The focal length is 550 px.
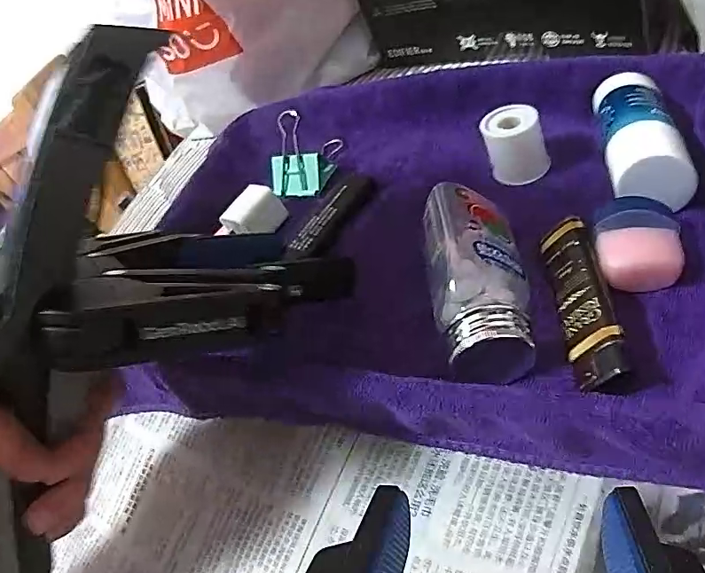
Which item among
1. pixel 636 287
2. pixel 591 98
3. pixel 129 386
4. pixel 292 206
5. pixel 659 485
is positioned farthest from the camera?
pixel 292 206

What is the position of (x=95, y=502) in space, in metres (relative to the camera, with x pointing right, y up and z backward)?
(-0.155, -0.112, -0.272)

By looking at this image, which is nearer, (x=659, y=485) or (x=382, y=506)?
(x=382, y=506)

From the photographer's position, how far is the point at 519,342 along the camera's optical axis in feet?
0.57

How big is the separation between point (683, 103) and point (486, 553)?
0.23 metres

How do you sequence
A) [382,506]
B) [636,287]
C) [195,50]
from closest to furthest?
[382,506], [636,287], [195,50]

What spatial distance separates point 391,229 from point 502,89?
105 millimetres

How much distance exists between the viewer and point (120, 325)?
0.521ft

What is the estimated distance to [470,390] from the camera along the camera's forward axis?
6.34 inches

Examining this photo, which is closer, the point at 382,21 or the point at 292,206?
the point at 292,206

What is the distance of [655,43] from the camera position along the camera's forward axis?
11.73 inches

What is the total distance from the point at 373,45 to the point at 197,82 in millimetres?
148

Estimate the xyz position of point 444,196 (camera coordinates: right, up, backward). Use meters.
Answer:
(0.037, 0.037, -0.220)

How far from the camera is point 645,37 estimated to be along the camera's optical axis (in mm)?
291

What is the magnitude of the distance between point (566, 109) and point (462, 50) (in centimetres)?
13.5

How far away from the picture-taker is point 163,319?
16.7 centimetres

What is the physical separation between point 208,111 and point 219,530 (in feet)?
1.18

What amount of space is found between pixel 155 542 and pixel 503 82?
0.30m

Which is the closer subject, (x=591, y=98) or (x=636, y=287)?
(x=636, y=287)

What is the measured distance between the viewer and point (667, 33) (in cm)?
30.2

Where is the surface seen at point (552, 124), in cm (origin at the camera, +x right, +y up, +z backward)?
(10.6, 9.3, -28.1)

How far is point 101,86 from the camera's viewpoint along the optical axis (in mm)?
150

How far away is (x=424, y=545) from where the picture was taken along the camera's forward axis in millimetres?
173
